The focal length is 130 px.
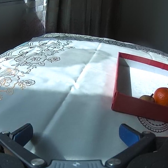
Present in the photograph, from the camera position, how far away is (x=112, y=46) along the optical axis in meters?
0.476

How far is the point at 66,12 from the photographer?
637 mm

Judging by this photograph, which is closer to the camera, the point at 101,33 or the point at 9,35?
the point at 9,35

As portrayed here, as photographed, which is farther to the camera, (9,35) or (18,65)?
(9,35)

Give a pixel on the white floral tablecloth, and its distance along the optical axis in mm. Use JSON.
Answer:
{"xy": [48, 80], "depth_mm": 249}

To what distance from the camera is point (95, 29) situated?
0.915m

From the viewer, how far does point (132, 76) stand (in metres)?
0.291

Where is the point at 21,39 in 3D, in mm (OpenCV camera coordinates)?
(-370, -273, 687)

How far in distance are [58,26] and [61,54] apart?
0.404 m

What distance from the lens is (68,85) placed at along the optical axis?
24.0 cm

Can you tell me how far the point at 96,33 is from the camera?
0.934 m

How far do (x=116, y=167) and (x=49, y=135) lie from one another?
112 millimetres

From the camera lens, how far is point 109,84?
0.255m

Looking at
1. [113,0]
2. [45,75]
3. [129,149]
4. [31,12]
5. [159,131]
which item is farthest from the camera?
[113,0]

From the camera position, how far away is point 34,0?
57.0cm

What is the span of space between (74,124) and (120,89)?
11.8 centimetres

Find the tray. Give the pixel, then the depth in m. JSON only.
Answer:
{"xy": [116, 94], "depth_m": 0.178}

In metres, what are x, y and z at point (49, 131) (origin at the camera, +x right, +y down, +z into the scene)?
(-0.043, 0.060, 0.152)

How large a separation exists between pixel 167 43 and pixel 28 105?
4.106ft
